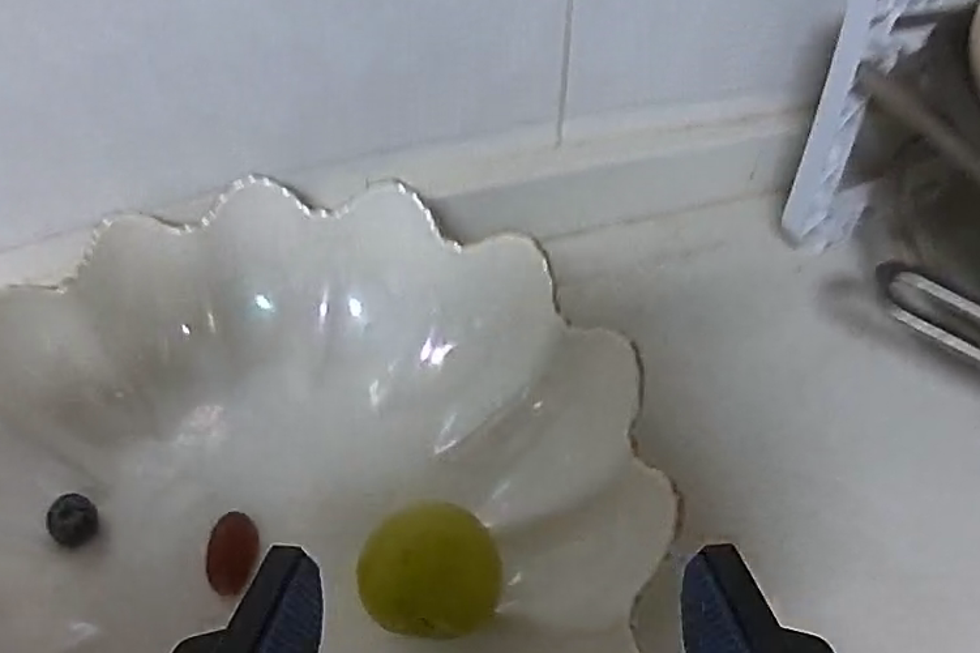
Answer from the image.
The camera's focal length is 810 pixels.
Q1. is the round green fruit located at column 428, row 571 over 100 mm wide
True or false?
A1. False

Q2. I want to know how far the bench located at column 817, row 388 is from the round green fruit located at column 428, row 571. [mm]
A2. 209 mm

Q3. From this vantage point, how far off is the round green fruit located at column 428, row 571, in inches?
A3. 9.7 in

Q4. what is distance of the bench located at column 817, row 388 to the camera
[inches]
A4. 14.0 in

